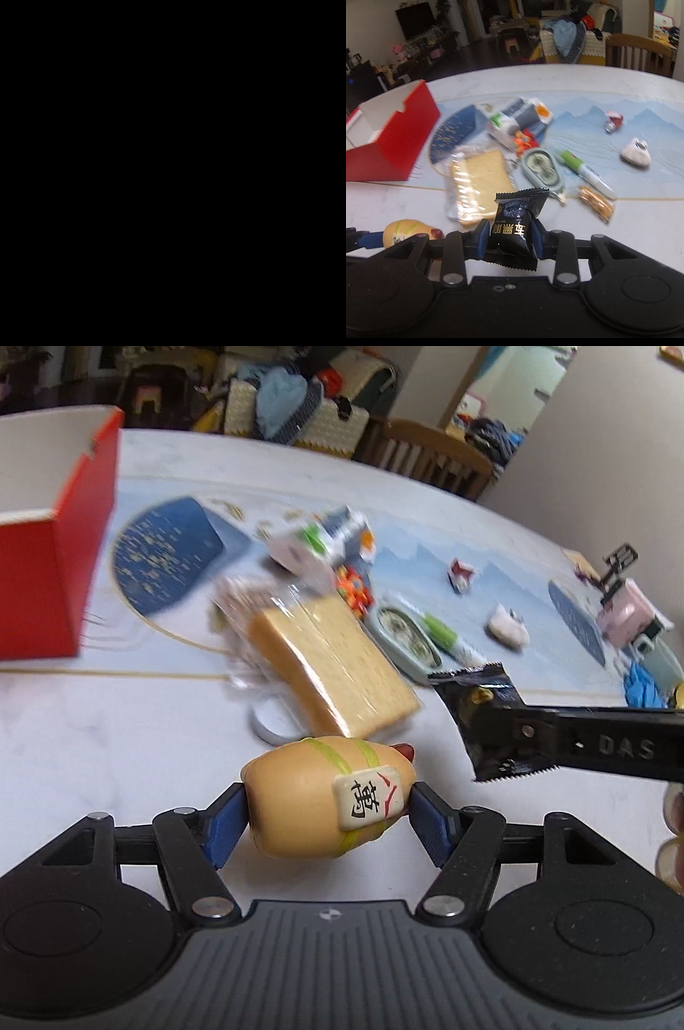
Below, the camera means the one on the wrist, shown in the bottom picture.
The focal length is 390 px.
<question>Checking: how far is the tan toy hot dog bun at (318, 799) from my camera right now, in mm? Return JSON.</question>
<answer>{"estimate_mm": 129}</answer>
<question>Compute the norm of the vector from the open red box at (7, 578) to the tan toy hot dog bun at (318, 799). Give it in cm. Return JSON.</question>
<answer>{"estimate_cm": 19.9}</answer>
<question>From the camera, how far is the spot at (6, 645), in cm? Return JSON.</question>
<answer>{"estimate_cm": 18.6}</answer>
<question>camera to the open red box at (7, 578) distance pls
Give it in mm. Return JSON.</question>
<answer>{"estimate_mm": 150}</answer>
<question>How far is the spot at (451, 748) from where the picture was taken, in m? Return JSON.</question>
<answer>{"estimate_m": 0.291}</answer>
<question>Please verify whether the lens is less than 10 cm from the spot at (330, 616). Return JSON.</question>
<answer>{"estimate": false}</answer>
